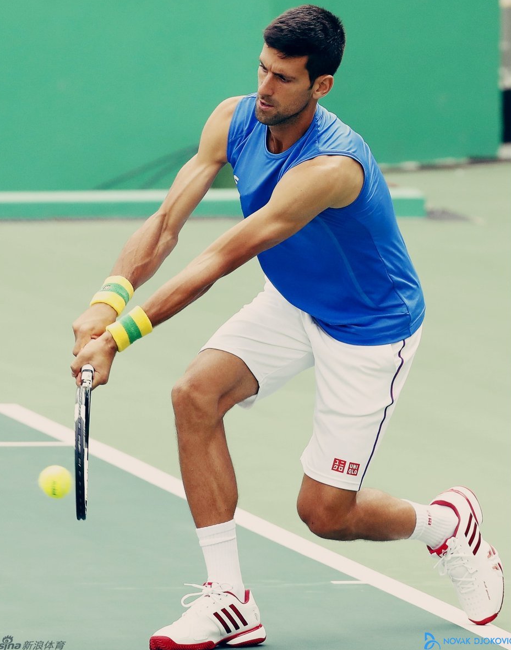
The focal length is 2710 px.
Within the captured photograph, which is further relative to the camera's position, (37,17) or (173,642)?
(37,17)

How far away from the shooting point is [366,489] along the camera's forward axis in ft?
31.6

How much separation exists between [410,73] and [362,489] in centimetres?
2949

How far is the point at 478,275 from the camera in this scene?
23047mm

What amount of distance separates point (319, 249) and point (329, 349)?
51 centimetres

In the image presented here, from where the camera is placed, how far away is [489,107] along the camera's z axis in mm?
40500

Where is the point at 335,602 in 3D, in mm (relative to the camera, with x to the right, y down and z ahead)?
(284, 990, 9688)

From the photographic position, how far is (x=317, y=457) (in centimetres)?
926

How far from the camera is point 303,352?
973 cm

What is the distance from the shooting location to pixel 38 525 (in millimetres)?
11187

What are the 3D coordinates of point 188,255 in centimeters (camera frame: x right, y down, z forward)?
(-60, -62, 2417)

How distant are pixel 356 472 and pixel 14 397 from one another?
6.26m

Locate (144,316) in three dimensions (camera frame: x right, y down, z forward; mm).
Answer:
(-334, -26, 8164)

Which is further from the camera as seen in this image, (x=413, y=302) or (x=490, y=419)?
(x=490, y=419)

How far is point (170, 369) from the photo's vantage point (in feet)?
54.2

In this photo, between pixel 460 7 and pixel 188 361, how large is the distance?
2300cm

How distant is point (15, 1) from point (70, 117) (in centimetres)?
161

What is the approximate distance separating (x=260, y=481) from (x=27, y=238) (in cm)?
1387

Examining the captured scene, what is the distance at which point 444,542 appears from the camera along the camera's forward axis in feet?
31.9

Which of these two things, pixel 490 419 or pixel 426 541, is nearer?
pixel 426 541

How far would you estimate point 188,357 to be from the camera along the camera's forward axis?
17078 mm

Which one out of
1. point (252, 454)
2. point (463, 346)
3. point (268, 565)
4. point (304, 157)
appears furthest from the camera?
point (463, 346)

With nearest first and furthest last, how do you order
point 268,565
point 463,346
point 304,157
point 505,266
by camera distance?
1. point 304,157
2. point 268,565
3. point 463,346
4. point 505,266
